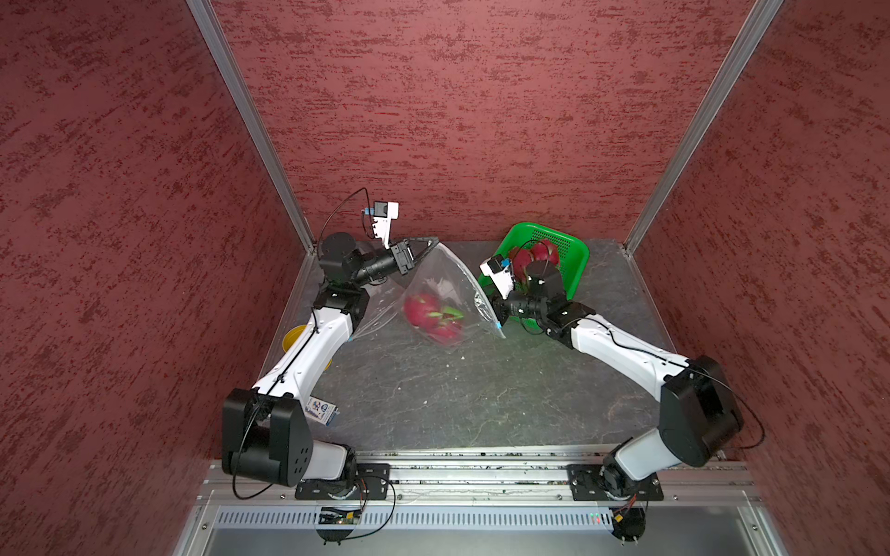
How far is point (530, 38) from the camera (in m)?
0.760
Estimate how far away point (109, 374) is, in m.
0.544
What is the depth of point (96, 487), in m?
0.526
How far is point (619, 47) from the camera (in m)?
0.777
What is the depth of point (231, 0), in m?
0.718
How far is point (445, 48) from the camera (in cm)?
77.7
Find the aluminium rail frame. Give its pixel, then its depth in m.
(524, 487), 0.754 m
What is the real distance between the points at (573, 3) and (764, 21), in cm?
41.7
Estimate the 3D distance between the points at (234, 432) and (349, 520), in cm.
45.2
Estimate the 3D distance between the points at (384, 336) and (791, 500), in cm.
98.2
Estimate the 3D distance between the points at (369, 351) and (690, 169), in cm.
106.1
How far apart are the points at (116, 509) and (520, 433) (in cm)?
77.2
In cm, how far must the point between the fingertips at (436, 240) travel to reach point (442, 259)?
4.6
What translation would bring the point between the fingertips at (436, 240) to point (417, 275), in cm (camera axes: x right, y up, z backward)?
-4.9, -7.4, -7.3
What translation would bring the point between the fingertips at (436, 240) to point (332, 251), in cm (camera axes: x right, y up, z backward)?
-17.0, -3.3, 12.7
